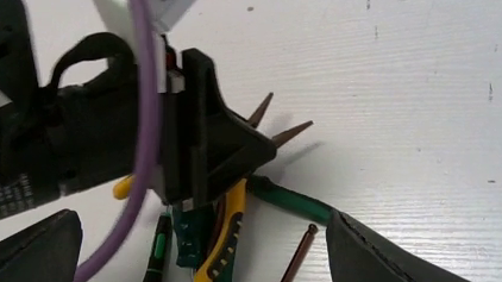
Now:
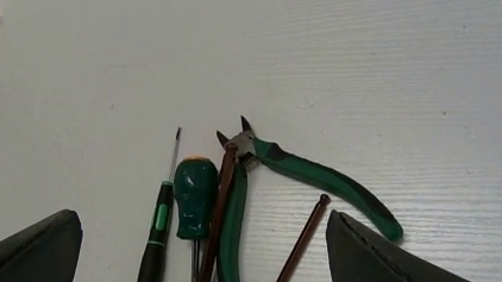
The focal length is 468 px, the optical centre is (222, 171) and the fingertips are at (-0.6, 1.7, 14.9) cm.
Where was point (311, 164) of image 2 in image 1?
[298, 195]
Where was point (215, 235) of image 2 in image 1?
[212, 262]
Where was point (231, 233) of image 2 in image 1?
[226, 261]
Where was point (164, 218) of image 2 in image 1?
[162, 247]
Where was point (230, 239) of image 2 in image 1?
[225, 266]
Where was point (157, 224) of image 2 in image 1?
[155, 252]
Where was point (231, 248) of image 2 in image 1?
[225, 273]
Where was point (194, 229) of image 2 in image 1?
[193, 256]
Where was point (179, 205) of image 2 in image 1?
[177, 234]
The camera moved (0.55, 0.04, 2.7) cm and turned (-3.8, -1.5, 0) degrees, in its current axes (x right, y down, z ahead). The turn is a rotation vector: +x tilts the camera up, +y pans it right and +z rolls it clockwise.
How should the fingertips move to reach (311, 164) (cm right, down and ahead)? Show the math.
Match in image 1: (298, 195)
Lens distortion: small
Without the rotation = (298, 195) rotated by (3.8, 1.5, 0) degrees = (311, 164)
Disparity in x = 311 - 311 = 0 px, too small to triangulate
Depth by eye: about 32.0 cm
Right of the camera = (x - centre x) * depth / focal length = (311 - 222) * 32.0 / 468 = 6.1 cm
Down from the camera = (y - centre y) * depth / focal length = (164 - 171) * 32.0 / 468 = -0.5 cm
Offset = (right, down, depth) - fingertips = (6.1, -0.5, 32.0) - (-0.6, 1.7, 14.9) = (6.7, -2.2, 17.1) cm
Between the fingers? no
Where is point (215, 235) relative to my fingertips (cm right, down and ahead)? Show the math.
Match in image 1: (212, 262)
Lens distortion: small
Without the rotation = (212, 262) rotated by (3.8, 1.5, 0) degrees = (224, 230)
Disparity in x = 224 - 215 = 9 px, too small to triangulate
Depth by eye: about 32.5 cm
Right of the camera = (x - centre x) * depth / focal length = (215 - 222) * 32.5 / 468 = -0.5 cm
Down from the camera = (y - centre y) * depth / focal length = (235 - 171) * 32.5 / 468 = 4.4 cm
Offset = (right, down, depth) - fingertips = (-0.5, 4.4, 32.5) - (-0.6, 1.7, 14.9) = (0.1, 2.7, 17.6) cm
Between the fingers? no
